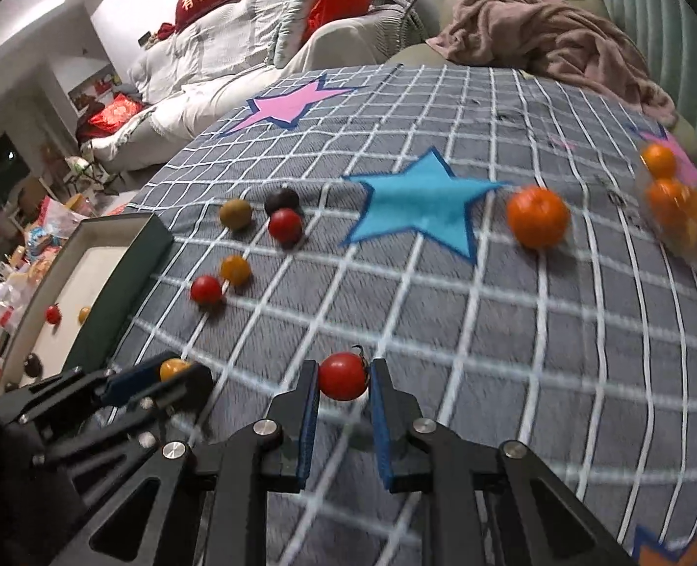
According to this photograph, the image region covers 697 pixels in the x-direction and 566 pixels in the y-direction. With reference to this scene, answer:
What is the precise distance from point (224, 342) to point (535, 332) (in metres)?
0.175

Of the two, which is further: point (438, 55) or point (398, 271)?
point (438, 55)

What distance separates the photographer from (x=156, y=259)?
0.786 ft

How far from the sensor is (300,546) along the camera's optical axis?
0.095 meters

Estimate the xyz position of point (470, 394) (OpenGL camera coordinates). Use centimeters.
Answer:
(5.6, -5.0, -12.3)

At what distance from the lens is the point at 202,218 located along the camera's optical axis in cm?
25.2

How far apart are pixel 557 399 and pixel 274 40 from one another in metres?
1.342

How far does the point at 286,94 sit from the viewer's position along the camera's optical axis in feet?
1.451

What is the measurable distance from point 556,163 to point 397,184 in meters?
0.149

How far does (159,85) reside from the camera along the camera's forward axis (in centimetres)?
167.3

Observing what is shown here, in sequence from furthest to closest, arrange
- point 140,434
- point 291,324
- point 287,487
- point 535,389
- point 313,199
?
1. point 313,199
2. point 291,324
3. point 535,389
4. point 140,434
5. point 287,487

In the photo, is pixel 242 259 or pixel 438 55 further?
pixel 438 55

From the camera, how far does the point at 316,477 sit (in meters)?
0.115

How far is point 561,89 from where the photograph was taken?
0.296 metres

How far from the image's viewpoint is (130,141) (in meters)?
1.461

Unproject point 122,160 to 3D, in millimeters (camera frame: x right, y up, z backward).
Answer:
(-1738, 969, -1704)

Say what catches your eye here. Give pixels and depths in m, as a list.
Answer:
- red cherry tomato (343,376): 0.110 m

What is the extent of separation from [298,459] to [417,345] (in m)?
0.094
